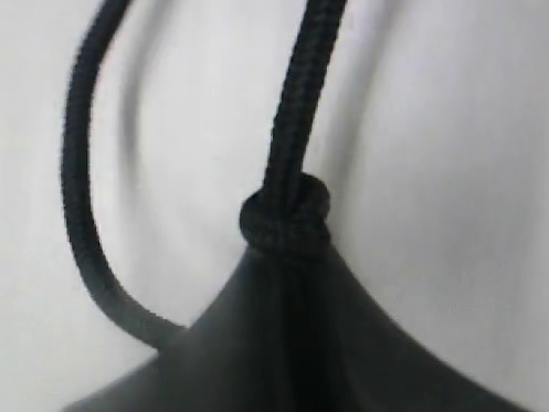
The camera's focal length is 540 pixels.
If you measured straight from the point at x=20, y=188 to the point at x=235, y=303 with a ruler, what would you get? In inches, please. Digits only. 5.5
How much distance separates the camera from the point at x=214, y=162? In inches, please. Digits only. 7.1
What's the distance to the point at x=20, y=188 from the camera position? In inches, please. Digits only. 7.8
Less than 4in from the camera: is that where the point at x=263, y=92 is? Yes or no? No
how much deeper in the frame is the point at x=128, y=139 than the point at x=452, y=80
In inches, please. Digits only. 1.1
